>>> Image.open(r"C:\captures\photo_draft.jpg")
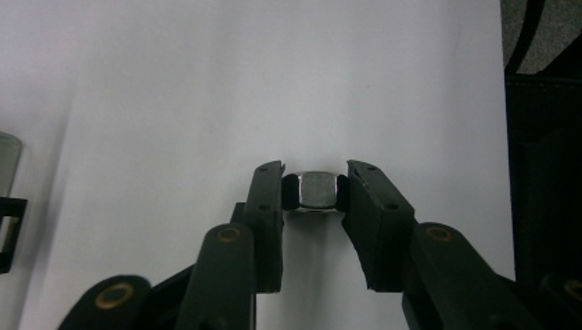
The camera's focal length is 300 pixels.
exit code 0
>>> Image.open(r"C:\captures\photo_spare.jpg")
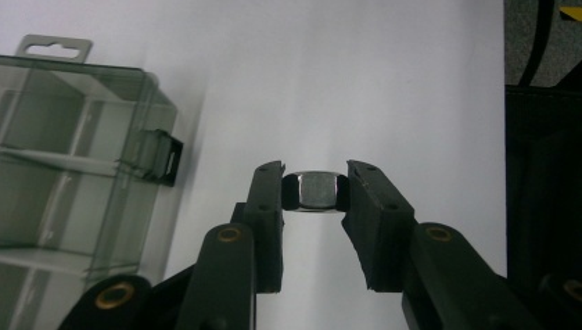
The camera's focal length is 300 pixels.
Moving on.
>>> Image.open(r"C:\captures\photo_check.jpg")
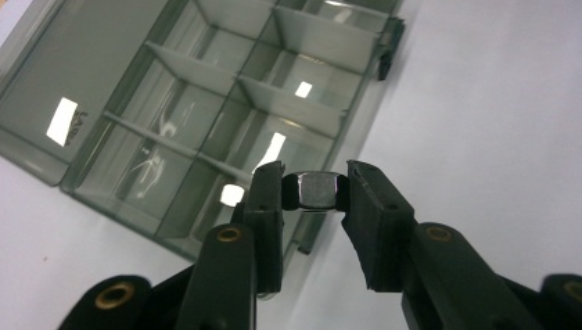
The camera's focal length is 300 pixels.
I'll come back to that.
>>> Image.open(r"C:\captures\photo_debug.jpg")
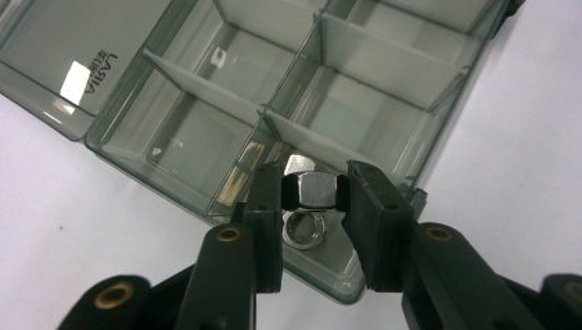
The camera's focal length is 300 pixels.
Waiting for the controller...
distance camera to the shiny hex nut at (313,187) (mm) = 84
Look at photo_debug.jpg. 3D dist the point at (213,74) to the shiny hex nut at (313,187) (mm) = 116
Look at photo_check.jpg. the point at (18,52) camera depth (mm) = 239
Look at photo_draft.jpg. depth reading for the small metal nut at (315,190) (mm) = 82
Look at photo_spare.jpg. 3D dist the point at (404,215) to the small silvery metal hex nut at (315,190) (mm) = 27
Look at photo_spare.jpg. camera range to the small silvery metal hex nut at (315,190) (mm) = 84
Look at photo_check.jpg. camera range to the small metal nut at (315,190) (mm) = 85
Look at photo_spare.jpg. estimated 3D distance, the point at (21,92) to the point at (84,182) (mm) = 57
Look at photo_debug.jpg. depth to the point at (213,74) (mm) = 171
